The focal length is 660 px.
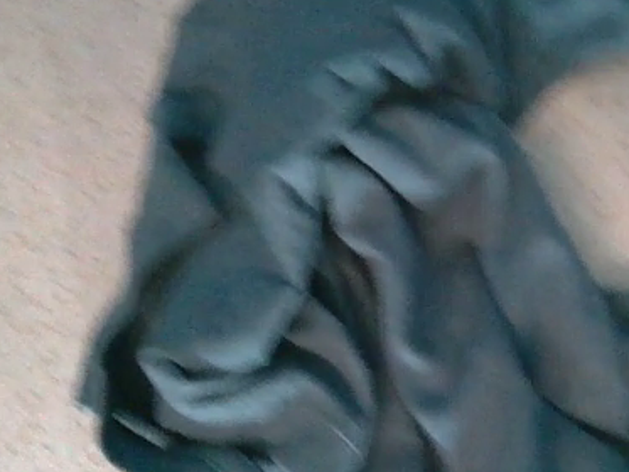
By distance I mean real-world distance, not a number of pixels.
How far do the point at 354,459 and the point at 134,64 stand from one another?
0.25 m

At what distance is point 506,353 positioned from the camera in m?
0.24

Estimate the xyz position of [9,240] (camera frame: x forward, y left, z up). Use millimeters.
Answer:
(390, 168, -3)

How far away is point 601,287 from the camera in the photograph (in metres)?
0.27

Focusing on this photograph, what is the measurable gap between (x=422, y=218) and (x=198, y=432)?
0.403 ft

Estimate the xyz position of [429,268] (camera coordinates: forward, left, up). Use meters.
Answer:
(0.263, -0.046, -0.013)

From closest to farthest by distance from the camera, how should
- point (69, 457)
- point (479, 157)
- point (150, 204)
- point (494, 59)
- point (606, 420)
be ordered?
point (606, 420)
point (479, 157)
point (494, 59)
point (150, 204)
point (69, 457)

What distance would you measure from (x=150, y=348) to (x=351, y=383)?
7.7cm

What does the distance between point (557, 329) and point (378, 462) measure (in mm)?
86

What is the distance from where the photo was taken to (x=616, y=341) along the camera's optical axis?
237 millimetres

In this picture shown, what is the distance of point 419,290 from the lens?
25.8 cm

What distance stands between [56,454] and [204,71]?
0.21 metres

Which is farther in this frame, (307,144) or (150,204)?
(150,204)

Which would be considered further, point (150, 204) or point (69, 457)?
point (69, 457)

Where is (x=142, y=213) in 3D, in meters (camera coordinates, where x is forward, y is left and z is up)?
(0.309, 0.076, 0.010)

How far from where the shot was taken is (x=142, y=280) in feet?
0.95

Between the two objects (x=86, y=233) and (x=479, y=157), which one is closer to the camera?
(x=479, y=157)

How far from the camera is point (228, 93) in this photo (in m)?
0.31

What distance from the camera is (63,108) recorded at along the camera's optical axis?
394 millimetres

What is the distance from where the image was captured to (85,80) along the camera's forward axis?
0.39 metres

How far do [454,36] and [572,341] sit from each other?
13.2 centimetres

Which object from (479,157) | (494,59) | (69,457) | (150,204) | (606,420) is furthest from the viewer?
(69,457)

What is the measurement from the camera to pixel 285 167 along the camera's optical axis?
9.96 inches
